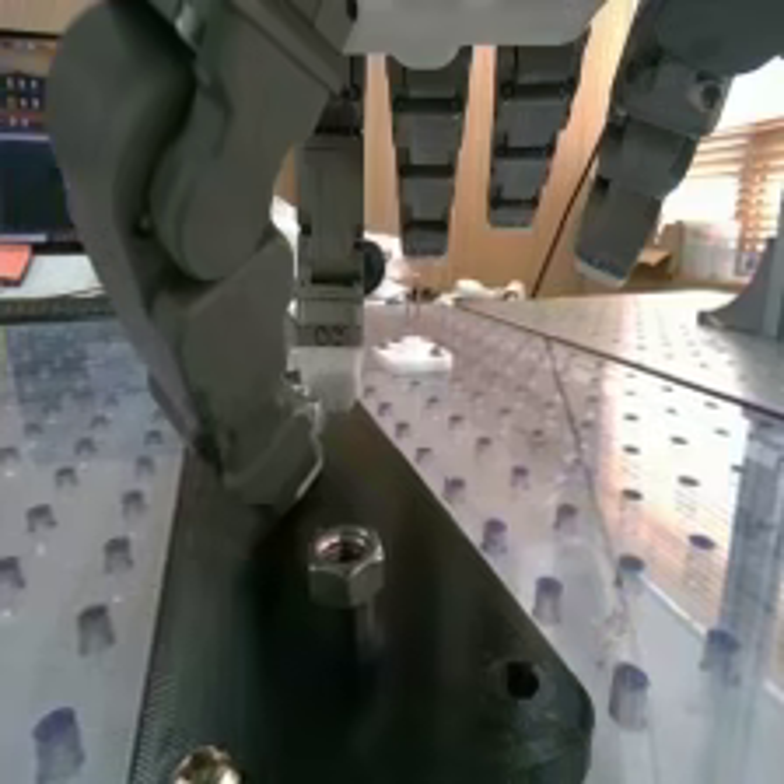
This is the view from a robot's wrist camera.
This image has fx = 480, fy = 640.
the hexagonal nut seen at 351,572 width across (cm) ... 1.3
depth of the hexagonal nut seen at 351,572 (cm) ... 8.0
